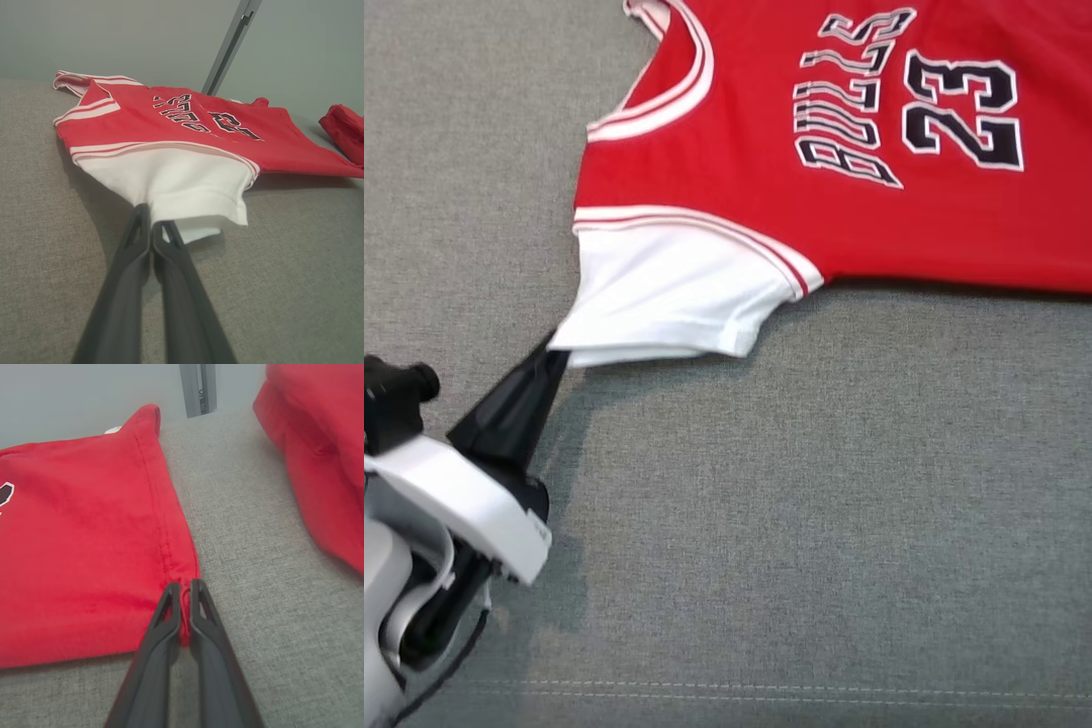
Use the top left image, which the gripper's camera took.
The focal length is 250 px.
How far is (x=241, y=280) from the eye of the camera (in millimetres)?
187

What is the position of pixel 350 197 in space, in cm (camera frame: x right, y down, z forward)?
(22.3, 2.1, 35.4)

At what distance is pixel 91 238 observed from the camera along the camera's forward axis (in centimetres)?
16.1

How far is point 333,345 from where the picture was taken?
186 millimetres

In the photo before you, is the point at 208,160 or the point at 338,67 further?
the point at 338,67

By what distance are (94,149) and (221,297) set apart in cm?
14.3

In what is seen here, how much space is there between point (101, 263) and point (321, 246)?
0.696 feet

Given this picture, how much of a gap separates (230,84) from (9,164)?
787 millimetres

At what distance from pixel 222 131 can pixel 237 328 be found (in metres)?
0.239

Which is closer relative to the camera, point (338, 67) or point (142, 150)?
point (142, 150)

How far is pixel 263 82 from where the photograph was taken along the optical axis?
35.35 inches

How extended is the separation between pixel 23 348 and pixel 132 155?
13.7cm

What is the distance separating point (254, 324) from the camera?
6.64 inches

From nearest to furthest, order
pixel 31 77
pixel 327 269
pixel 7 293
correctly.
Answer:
pixel 7 293, pixel 327 269, pixel 31 77

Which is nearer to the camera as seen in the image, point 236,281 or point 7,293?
point 7,293

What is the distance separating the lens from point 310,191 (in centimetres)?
32.0

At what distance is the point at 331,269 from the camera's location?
23.6cm

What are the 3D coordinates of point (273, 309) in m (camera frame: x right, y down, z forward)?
(0.065, 0.092, 0.183)

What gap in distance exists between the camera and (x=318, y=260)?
237mm

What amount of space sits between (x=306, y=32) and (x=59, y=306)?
984 millimetres

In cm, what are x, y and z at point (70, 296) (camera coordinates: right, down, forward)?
(-6.3, 6.5, 13.1)

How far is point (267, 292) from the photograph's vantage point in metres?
0.190

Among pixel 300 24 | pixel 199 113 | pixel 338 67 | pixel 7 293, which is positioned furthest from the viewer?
pixel 338 67
